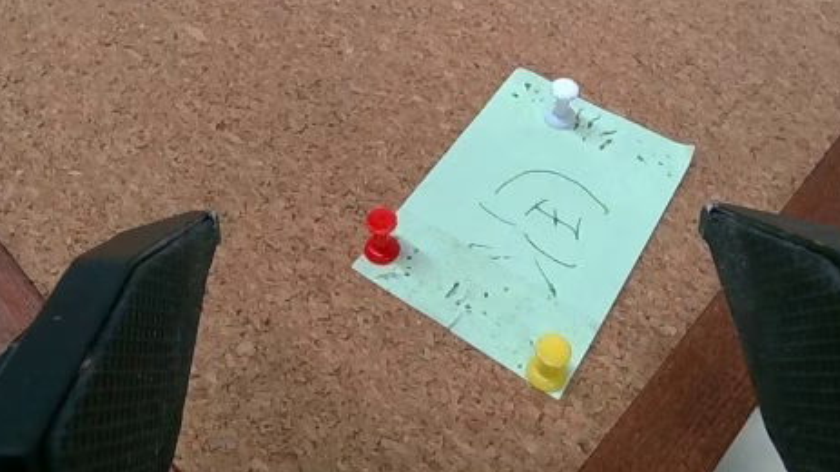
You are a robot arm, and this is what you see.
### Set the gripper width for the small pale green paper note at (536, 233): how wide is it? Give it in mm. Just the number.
50

